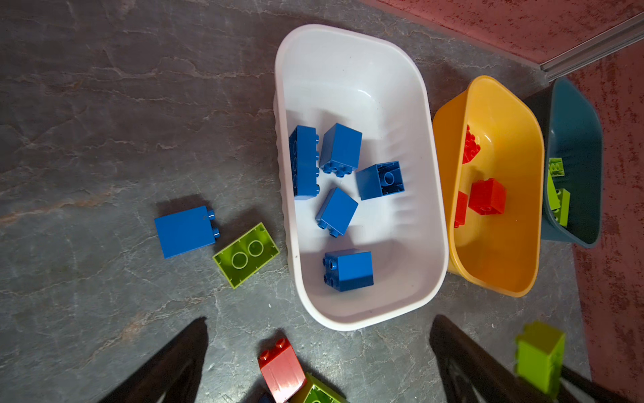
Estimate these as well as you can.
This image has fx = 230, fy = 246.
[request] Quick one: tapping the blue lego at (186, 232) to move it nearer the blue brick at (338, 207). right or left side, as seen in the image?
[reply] Left.
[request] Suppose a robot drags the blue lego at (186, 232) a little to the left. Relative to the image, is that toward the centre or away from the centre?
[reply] Away from the centre.
